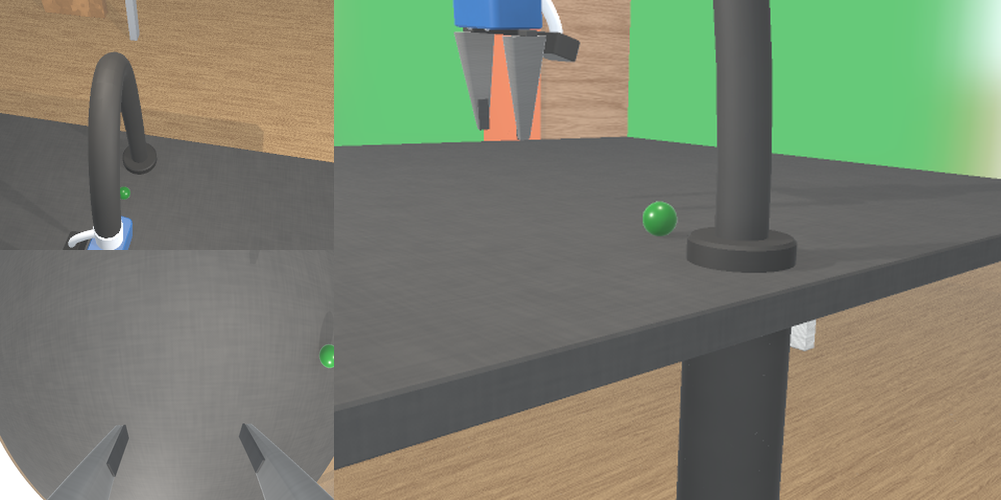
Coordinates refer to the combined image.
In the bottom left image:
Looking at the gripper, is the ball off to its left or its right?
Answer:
right
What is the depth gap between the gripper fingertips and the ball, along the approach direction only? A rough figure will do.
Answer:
48 mm
